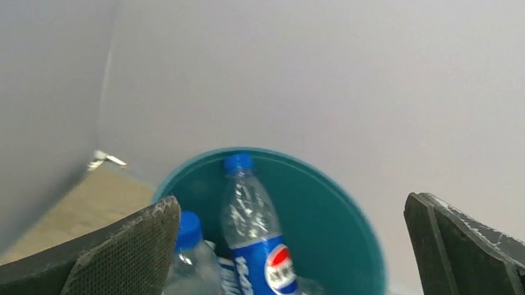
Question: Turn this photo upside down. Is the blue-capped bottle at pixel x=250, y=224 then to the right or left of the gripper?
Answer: right

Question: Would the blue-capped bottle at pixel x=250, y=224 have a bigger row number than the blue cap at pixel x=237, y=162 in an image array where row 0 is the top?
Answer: yes

